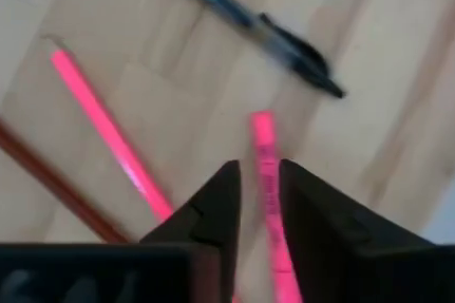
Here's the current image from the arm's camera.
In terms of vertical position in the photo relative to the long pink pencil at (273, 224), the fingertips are further up.
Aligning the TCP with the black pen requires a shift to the right.
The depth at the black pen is 15.8 cm.
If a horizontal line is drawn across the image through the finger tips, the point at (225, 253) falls below it.
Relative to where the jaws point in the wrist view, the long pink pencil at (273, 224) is 4.9 cm down.
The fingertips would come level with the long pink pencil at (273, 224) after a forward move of 3.6 cm.
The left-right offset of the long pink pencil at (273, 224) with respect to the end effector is 1.2 cm to the right.
